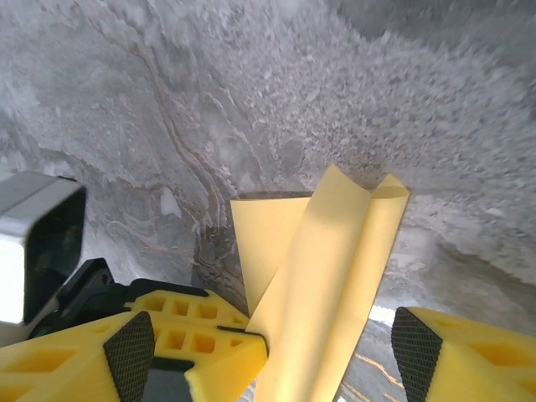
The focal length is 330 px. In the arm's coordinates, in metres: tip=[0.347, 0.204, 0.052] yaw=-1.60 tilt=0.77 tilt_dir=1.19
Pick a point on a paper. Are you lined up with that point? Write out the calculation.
Paper: at (322, 246)
Spot straight below the gripper: (330, 288)
Error right in the picture ≈ -0.003 m
Error up in the picture ≈ 0.015 m
Picture right, in the arm's axes = (cos(yaw), sin(yaw)) = (cos(-1.60), sin(-1.60)) = (-0.029, -1.000)
Picture up, in the arm's axes = (-sin(yaw), cos(yaw)) = (1.000, -0.029)
Move = error right * picture right + error up * picture up = -0.003 * (-0.029, -1.000) + 0.015 * (1.000, -0.029) = (0.015, 0.003) m
Goal = tip + move = (0.347, 0.204) + (0.015, 0.003) = (0.362, 0.207) m
Length of the move = sqrt(0.015^2 + 0.003^2) = 0.015 m
Lined up (within 0.02 m)? 0.015 < 0.02, so yes
